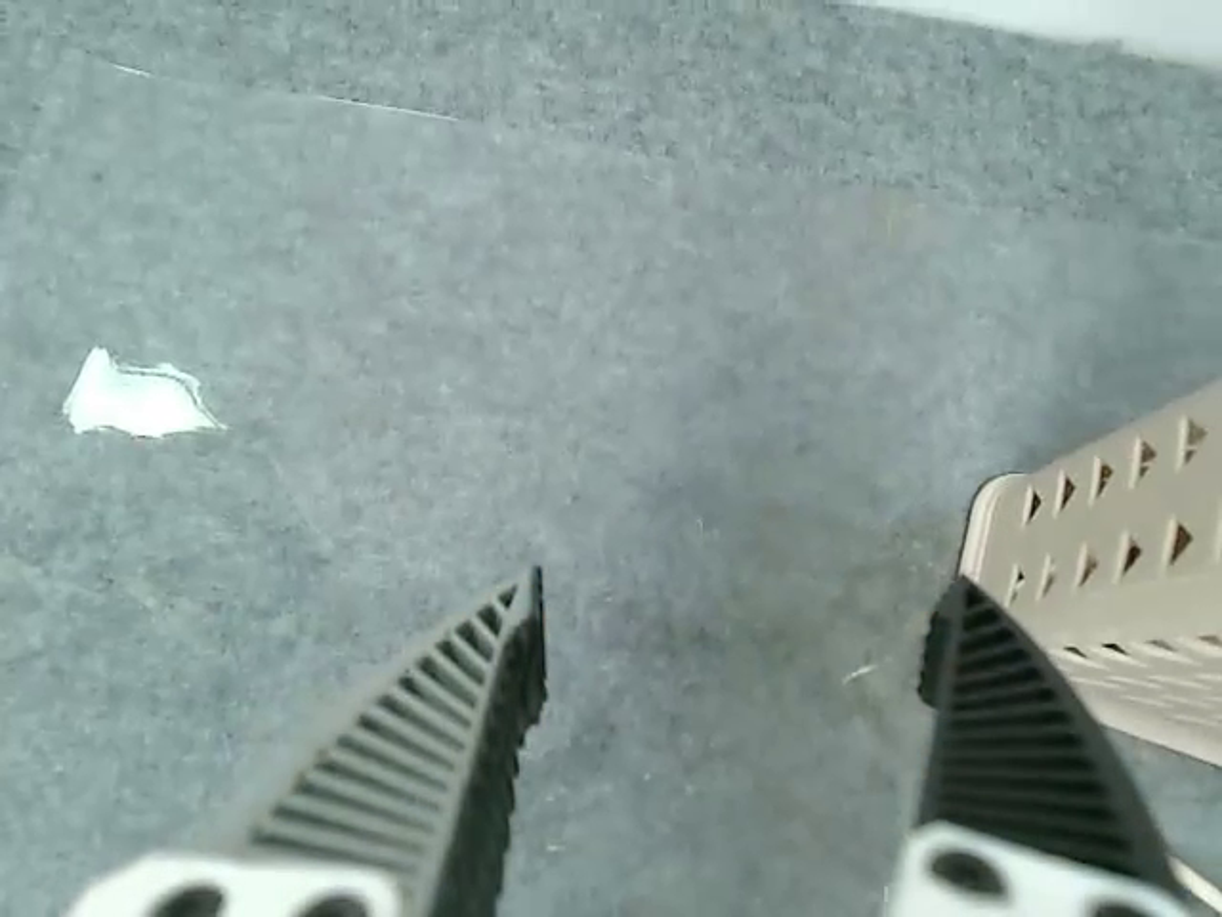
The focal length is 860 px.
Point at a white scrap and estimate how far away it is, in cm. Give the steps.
Position in the image: (134, 396)
Endpoints: (70, 388), (202, 397)
Size in pixels = √((202 - 70)² + (397 - 388)²) = 132 px
Real size ≈ 4.0 cm
Depth = focal length · real size / size in pixels = 860 · 4.0 / 132 = 26.1 cm
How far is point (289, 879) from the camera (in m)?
0.07
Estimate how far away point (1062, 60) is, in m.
0.37
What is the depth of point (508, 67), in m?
0.33
